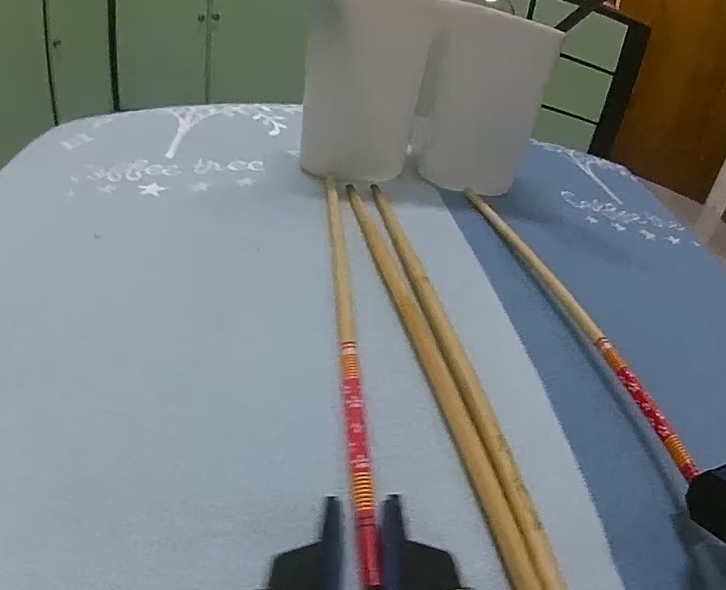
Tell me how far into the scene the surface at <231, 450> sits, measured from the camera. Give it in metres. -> 0.13 m, roughly.
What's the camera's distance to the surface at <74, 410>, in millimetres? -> 136 mm or so.
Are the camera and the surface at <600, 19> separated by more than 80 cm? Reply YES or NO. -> YES
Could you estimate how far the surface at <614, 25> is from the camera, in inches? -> It's 56 in away.
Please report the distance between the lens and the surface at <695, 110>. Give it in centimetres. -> Estimated at 197 cm.
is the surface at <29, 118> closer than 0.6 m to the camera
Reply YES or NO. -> NO
